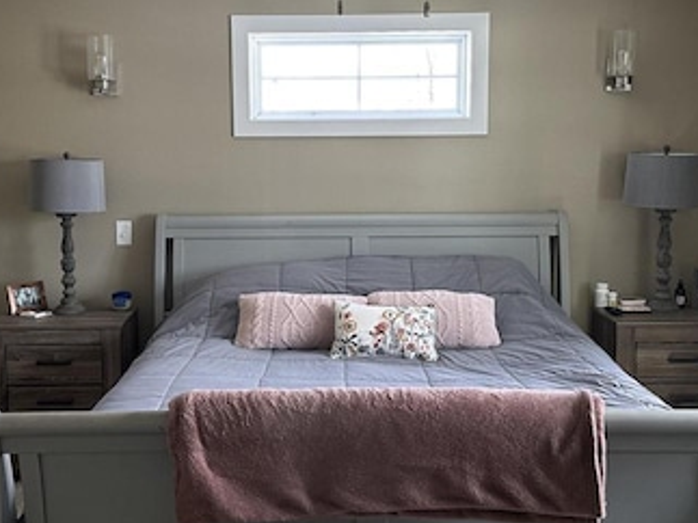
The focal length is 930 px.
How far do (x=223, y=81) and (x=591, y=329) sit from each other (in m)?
2.20

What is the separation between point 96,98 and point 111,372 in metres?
1.38

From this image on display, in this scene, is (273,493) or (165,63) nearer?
(273,493)

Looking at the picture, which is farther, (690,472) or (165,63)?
(165,63)

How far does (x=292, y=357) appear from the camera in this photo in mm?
3751

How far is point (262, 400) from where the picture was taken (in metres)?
2.25

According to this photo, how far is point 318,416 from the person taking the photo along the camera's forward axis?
224 centimetres

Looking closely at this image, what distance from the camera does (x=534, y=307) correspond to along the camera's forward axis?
13.7 ft

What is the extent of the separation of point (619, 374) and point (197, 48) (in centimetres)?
253

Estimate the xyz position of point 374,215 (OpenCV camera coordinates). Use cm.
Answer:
(13, -23, 464)

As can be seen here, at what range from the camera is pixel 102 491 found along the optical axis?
2.34 meters

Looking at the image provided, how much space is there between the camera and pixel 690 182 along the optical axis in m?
4.27

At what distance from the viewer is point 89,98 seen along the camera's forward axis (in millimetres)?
4578

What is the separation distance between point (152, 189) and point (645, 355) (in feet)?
8.16

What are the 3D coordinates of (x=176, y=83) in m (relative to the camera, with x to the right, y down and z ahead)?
(-0.86, -0.89, 4.58)

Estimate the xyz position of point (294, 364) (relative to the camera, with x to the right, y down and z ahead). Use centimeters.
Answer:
(-21, 40, 363)

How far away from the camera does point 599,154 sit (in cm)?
465

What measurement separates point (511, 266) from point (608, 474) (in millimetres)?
2168

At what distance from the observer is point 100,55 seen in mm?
4452

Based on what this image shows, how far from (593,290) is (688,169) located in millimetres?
769
